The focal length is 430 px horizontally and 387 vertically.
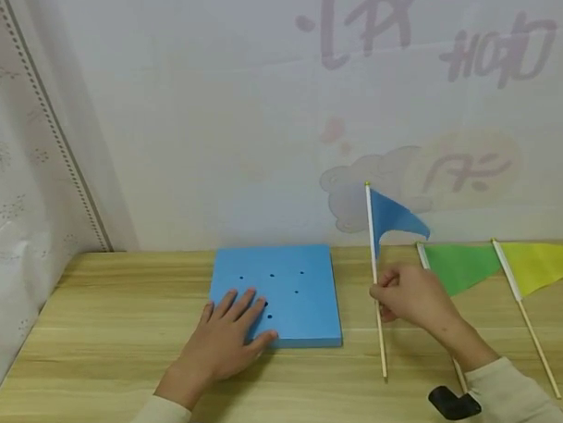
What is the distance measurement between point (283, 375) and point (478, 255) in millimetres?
409

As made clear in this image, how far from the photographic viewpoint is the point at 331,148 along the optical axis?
635 mm

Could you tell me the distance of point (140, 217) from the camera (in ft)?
2.420

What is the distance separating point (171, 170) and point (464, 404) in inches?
19.80

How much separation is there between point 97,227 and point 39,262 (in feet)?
0.415

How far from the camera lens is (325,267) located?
28.75 inches

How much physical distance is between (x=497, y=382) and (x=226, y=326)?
0.317 metres

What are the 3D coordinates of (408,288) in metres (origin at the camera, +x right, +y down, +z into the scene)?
(0.152, 0.103, 0.539)

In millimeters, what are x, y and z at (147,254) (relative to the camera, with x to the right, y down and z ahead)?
(-255, 90, 802)

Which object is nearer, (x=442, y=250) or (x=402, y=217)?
(x=402, y=217)

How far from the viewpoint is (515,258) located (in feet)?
2.469

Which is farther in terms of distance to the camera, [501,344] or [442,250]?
[442,250]

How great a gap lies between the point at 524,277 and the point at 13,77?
0.827 metres

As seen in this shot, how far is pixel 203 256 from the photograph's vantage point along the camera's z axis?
0.785 m

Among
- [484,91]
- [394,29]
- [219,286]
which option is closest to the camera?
[394,29]

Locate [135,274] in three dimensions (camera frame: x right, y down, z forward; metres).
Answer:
(-0.265, 0.127, 0.760)

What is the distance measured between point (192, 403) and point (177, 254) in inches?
14.11

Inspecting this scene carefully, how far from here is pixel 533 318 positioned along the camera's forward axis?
0.662 meters

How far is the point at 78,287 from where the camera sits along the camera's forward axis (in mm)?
746

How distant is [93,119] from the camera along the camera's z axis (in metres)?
0.598

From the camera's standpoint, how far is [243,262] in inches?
29.14

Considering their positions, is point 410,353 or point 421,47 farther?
point 410,353

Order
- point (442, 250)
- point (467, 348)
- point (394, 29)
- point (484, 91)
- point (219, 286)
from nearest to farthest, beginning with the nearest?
point (467, 348) < point (394, 29) < point (484, 91) < point (219, 286) < point (442, 250)
